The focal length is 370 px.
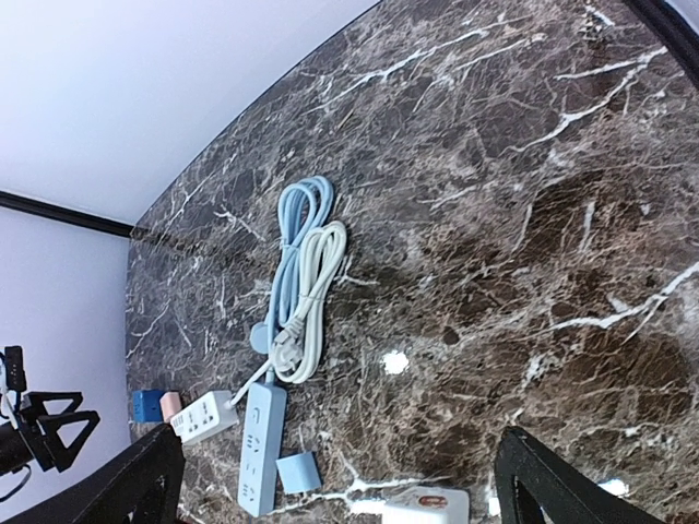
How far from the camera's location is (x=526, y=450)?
0.077 meters

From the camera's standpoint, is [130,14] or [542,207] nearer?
[542,207]

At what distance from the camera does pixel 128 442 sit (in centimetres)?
77.1

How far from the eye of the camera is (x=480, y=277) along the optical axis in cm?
30.0

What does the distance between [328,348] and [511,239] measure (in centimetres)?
21.7

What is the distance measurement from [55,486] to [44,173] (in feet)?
2.413

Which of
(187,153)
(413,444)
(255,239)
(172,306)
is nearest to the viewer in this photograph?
(413,444)

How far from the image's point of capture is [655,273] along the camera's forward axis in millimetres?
204

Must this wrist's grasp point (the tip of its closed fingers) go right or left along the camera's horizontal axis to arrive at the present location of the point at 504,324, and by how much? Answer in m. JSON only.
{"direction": "right", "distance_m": 0.132}

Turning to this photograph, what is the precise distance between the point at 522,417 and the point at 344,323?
200 millimetres

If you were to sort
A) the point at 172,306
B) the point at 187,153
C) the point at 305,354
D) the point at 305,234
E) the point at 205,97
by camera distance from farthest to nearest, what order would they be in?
the point at 187,153, the point at 172,306, the point at 205,97, the point at 305,234, the point at 305,354

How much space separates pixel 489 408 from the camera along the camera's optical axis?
0.886 feet

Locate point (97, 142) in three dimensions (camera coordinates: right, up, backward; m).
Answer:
(-0.506, 0.252, -0.645)

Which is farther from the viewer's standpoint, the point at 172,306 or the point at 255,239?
the point at 172,306

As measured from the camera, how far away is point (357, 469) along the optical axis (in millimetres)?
337

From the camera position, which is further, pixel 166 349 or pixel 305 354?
pixel 166 349

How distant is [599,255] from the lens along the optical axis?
0.237 metres

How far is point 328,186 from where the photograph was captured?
1.381 ft

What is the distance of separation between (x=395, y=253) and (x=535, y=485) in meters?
0.297

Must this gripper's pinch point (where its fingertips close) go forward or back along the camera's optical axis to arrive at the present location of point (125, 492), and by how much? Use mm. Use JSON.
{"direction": "back", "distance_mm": 31}

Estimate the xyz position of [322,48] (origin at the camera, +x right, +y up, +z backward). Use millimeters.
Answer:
(-25, 328, -510)

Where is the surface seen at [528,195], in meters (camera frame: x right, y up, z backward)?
(0.158, 0.056, -0.283)

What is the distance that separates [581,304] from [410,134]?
23.9 cm

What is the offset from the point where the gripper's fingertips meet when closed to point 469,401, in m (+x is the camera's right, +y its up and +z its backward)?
(0.107, -0.062, -0.190)

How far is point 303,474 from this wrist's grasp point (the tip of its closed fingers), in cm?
31.0

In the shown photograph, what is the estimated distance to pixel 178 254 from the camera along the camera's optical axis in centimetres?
67.9

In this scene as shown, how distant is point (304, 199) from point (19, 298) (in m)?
0.793
